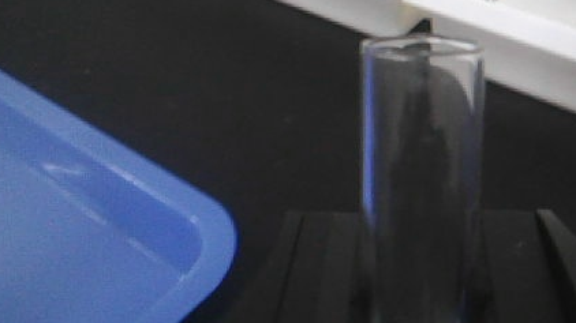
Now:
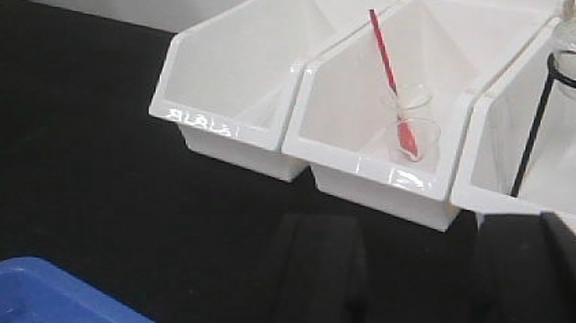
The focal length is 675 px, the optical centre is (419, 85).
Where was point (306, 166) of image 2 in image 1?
out of view
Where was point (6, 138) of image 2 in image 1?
out of view
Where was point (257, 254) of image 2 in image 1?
[171, 46]
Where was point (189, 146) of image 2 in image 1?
out of view
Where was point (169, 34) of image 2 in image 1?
out of view
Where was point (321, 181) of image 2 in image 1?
out of view
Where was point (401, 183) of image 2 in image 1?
out of view
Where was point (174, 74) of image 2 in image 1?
out of view
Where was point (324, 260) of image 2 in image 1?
on the gripper
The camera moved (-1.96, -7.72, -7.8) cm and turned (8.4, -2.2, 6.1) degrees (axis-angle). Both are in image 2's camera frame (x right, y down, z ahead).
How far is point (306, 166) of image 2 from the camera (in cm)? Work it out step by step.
In image 1: out of view, so can't triangulate
Estimated depth ≈ 63.4 cm
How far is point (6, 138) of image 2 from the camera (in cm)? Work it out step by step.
In image 1: out of view, so can't triangulate
Estimated depth ≈ 72.2 cm
